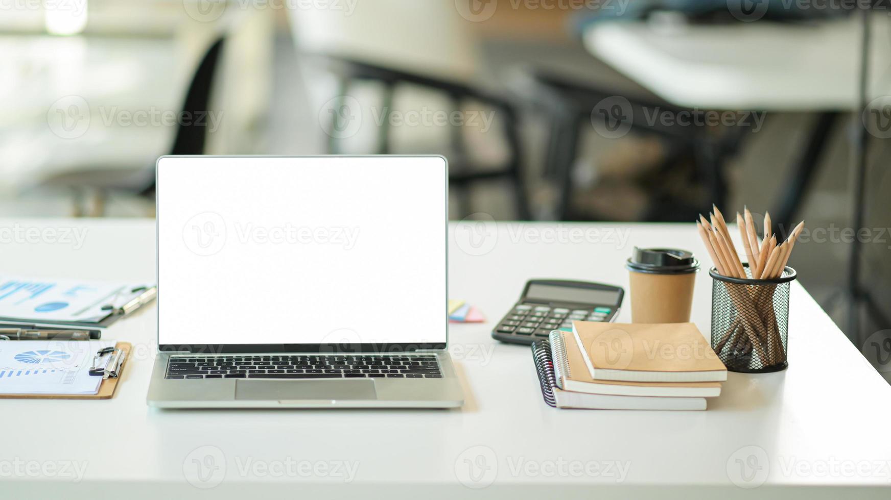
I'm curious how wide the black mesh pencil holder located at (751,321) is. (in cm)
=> 8
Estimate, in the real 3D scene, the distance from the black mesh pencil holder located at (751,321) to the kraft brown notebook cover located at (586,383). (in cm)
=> 21
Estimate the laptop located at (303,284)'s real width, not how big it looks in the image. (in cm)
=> 30
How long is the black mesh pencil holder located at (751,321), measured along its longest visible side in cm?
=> 11
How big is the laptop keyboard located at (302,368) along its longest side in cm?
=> 27
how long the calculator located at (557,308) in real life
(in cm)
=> 16
